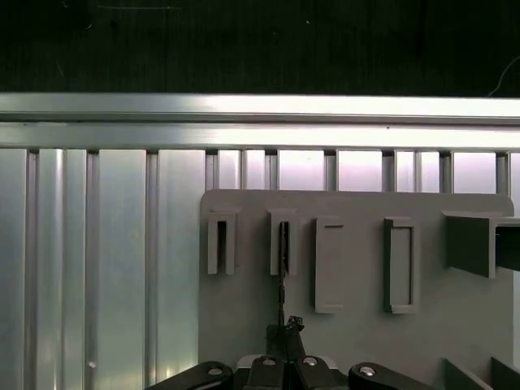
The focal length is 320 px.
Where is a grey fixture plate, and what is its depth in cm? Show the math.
Position in the image: (456, 318)
Edges: (200, 284), (512, 290)
Size in pixels = sqrt((512 - 200)^2 + (290 - 284)^2) = 312 px
Physical size: about 20.7 cm
Depth = focal length * physical size / size in pixels = 320 * 20.7 / 312 = 21.2 cm
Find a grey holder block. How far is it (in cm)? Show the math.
Position in the image: (483, 243)
Edges: (482, 215), (482, 275)
Size in pixels = 275 - 215 = 60 px
Physical size: about 3.3 cm
Depth = focal length * physical size / size in pixels = 320 * 3.3 / 60 = 17.6 cm
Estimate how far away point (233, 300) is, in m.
0.207
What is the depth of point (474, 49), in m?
1.039
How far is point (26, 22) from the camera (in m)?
0.988
